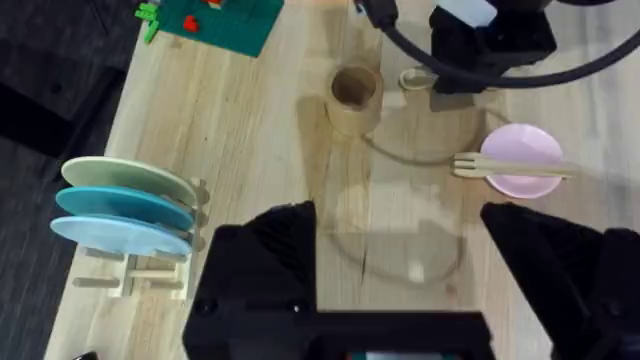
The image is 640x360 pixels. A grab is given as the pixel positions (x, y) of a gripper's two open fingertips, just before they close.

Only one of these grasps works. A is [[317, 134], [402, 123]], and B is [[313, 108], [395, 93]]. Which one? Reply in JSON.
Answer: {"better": "B", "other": "slips"}

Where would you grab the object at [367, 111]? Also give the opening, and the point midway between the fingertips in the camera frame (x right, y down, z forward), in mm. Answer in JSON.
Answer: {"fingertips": [[317, 101], [392, 98]], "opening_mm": 77, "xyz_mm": [39, -87, 381]}

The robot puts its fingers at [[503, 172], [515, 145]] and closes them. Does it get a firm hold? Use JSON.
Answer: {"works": false, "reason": "too_narrow"}

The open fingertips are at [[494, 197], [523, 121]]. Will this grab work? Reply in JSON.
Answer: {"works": true}

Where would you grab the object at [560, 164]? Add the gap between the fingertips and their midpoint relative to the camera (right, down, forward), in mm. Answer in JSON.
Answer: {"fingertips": [[484, 131], [544, 201]], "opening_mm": 90, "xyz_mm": [200, -18, 371]}

